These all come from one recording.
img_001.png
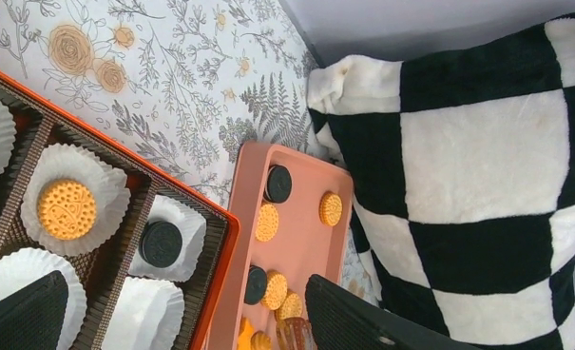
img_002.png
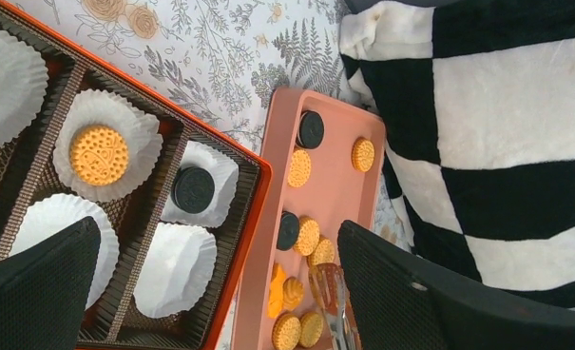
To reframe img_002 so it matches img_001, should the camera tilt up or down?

Up.

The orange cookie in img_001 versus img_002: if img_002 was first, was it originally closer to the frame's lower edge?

No.

